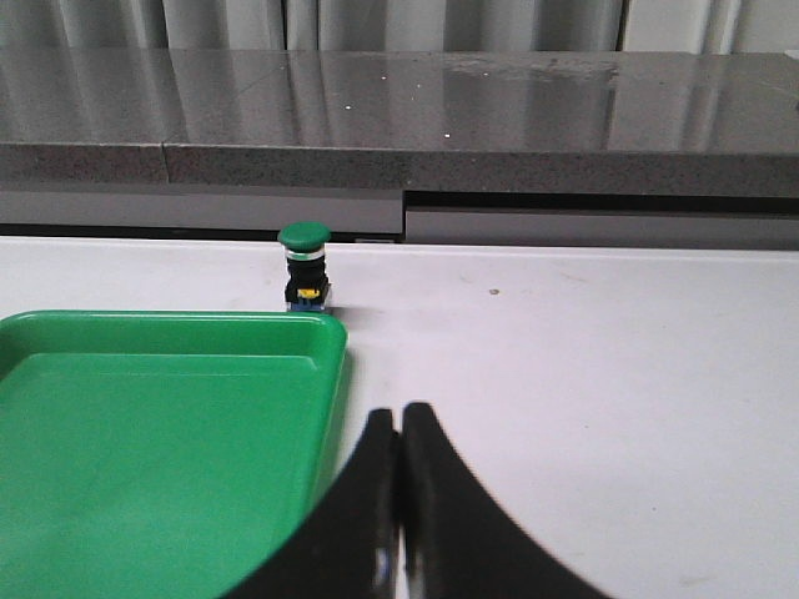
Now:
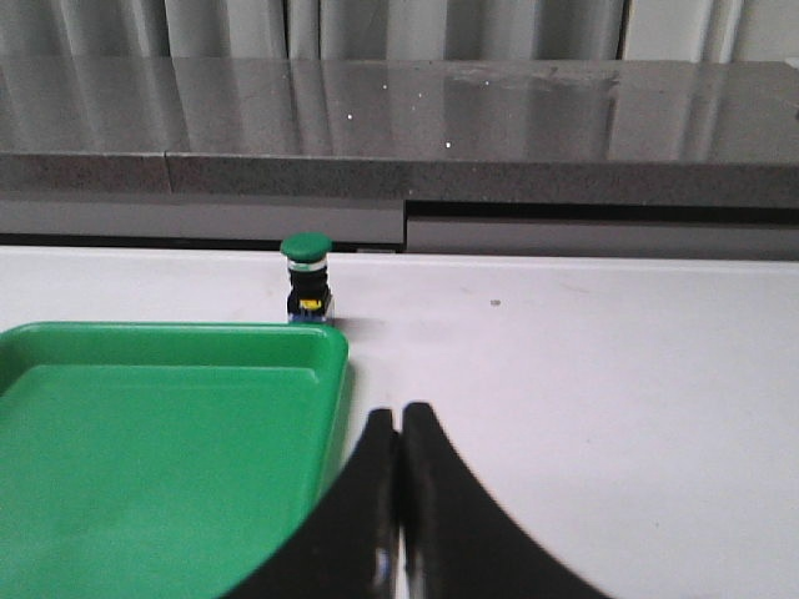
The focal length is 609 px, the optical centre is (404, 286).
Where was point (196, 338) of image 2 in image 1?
[194, 327]
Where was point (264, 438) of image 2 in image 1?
[262, 425]
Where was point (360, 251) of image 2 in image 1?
[358, 241]
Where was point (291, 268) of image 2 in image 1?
[289, 258]
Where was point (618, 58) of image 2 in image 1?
[618, 49]
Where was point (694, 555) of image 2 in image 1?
[692, 540]
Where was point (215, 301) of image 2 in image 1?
[213, 290]
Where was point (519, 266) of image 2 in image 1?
[518, 256]
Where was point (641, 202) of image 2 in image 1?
[640, 192]
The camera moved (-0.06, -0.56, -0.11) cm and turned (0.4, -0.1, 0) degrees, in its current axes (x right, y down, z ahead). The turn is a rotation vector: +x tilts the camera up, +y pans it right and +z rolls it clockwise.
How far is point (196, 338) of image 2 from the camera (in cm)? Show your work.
Same point in image 1: (194, 327)
Lens distortion: small
Without the rotation = (194, 327) rotated by (-0.4, 0.1, 0) degrees = (195, 331)
Disparity in y = 331 - 338 = -7 px, too small to triangulate
Depth ~ 44.0 cm
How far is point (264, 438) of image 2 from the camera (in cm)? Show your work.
Same point in image 1: (262, 425)
Lens distortion: small
Without the rotation = (262, 425) rotated by (-0.4, 0.1, 0) degrees = (263, 429)
Disparity in y = 429 - 438 = -9 px, too small to triangulate
Depth ~ 37.8 cm
